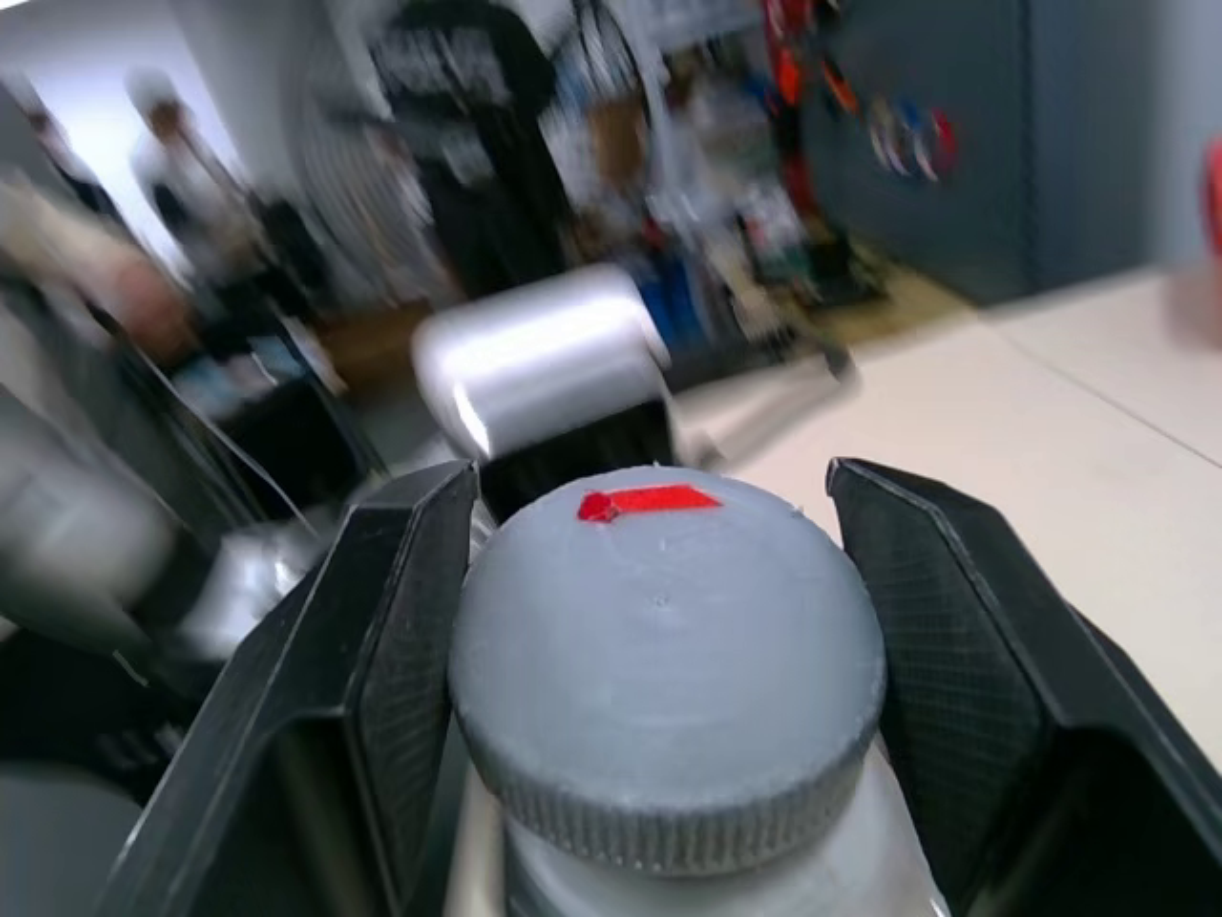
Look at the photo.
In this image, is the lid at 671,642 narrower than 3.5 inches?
Yes
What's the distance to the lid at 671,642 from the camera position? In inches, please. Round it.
3 inches
